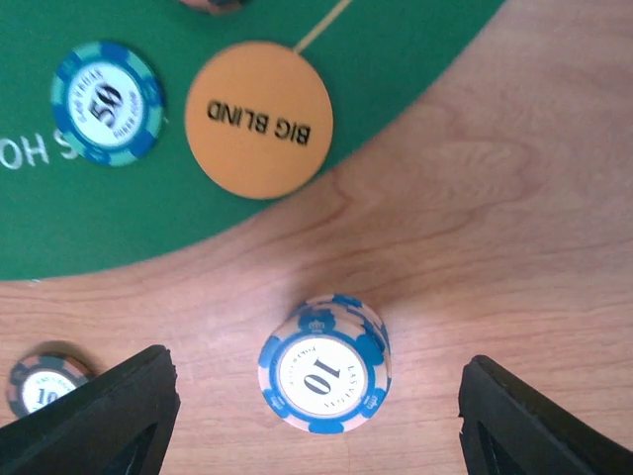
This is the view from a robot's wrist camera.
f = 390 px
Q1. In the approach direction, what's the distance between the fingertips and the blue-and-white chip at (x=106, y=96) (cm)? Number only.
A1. 6

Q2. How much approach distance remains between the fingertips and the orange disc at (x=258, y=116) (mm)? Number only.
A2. 58

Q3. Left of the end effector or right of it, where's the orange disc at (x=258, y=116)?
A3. left

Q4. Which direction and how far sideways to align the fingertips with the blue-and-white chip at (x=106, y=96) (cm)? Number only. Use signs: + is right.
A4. -7

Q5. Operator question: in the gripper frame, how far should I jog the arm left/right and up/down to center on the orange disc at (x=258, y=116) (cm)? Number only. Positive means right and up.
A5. [-2, 5]

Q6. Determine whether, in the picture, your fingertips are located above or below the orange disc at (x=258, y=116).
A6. below

